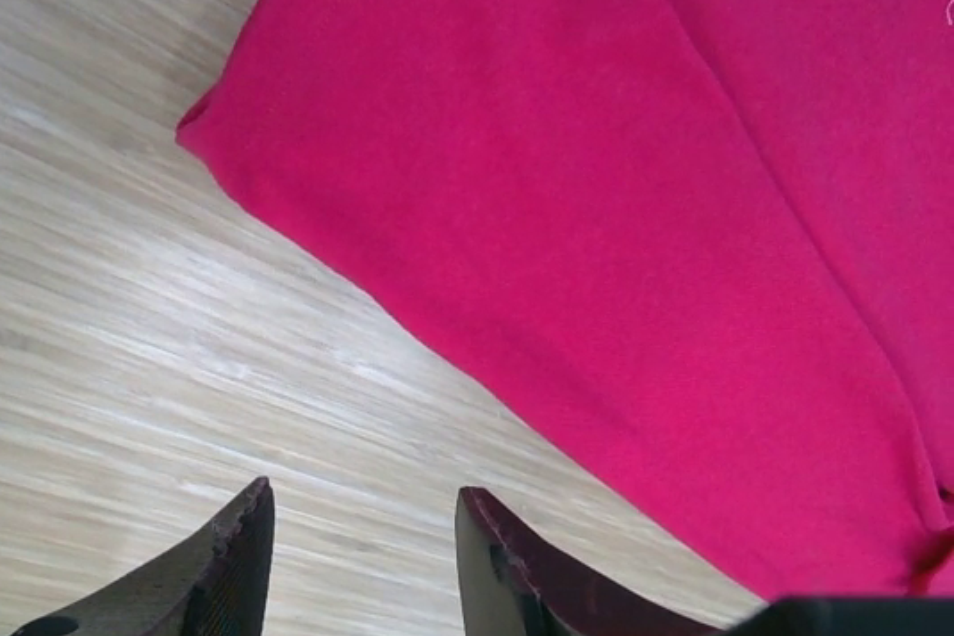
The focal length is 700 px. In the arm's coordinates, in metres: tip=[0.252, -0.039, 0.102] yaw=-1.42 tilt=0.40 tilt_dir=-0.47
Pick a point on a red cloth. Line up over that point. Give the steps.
Red cloth: at (655, 202)
Where the gripper would land: (302, 315)
Gap right in the image ≈ 0.116 m
Gap up in the image ≈ 0.032 m
Image right, in the arm's axes = (cos(yaw), sin(yaw)) = (cos(-1.42), sin(-1.42)) = (0.150, -0.989)
Image up, in the arm's axes = (-sin(yaw), cos(yaw)) = (0.989, 0.150)
Move = gap right × image right + gap up × image up = 0.116 × (0.150, -0.989) + 0.032 × (0.989, 0.150) = (0.049, -0.110) m
New position = tip + move = (0.252, -0.039) + (0.049, -0.110) = (0.301, -0.149) m
Length of the move = √(0.049² + (-0.110)²) = 0.120 m
Lined up before the move (within 0.02 m)? 0.120 ≥ 0.02, so no
